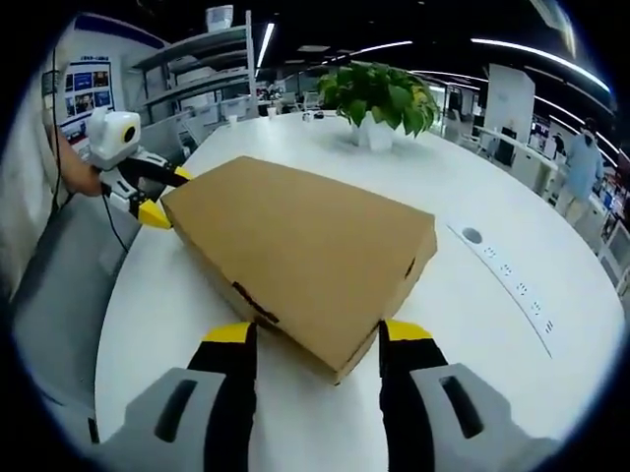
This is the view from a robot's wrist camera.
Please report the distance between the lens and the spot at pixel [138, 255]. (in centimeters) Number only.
26.9
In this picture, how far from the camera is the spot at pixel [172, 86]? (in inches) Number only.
87.4
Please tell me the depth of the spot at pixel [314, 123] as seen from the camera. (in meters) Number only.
1.010
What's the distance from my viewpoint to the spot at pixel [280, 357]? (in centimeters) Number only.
16.2
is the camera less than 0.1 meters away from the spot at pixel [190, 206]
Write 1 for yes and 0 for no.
0
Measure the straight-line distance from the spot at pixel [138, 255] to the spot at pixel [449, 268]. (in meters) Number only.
0.494
